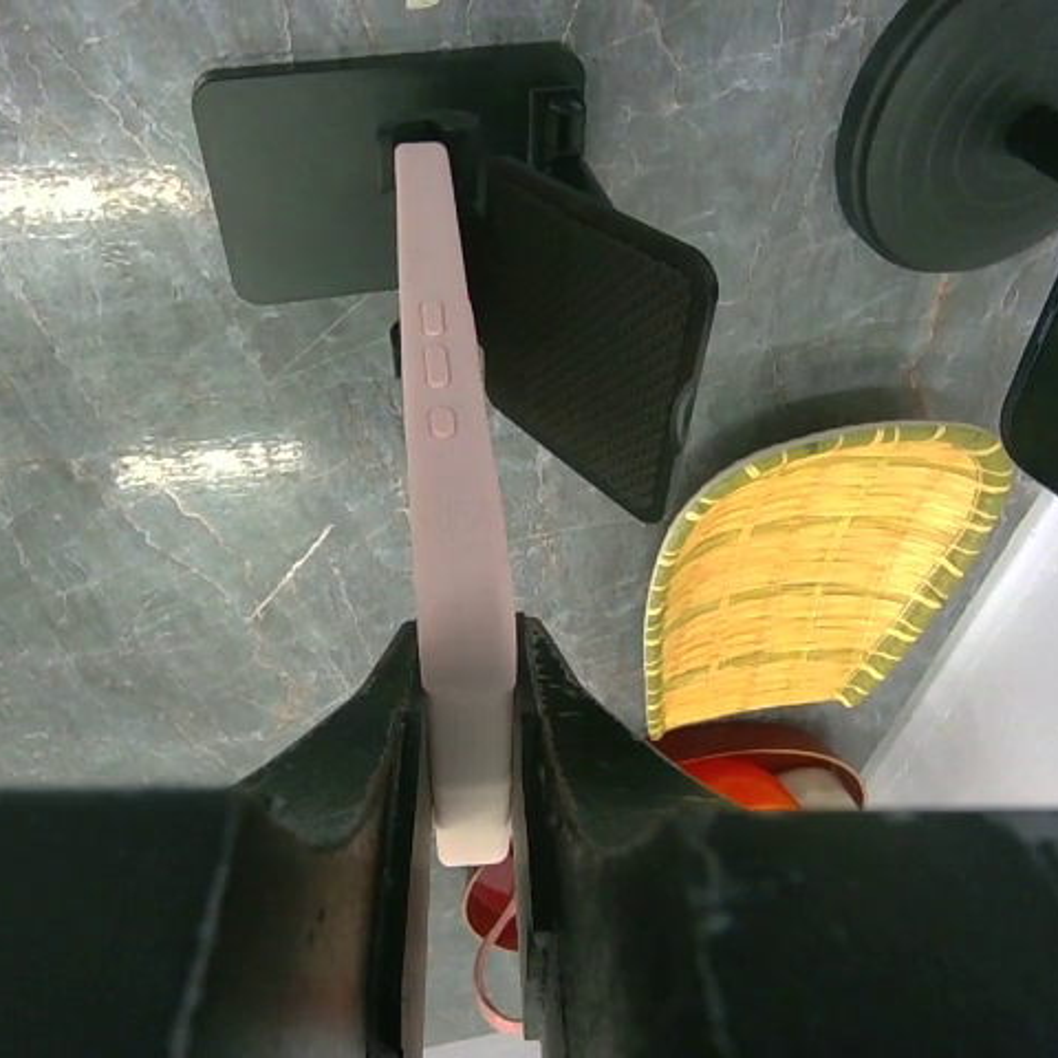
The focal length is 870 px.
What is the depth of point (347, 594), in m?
0.397
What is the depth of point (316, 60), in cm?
24.4
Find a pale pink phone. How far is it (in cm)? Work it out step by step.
Pixel: (450, 397)
Endpoints: (411, 506), (501, 499)
Size in pixels = √((501 − 411)² + (506 − 499)²) = 90 px
Actual size ≈ 1.3 cm
Depth = focal length × actual size / size in pixels = 870 × 1.3 / 90 = 12.6 cm
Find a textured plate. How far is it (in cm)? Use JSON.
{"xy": [594, 331], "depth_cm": 18.6}
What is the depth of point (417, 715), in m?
0.103
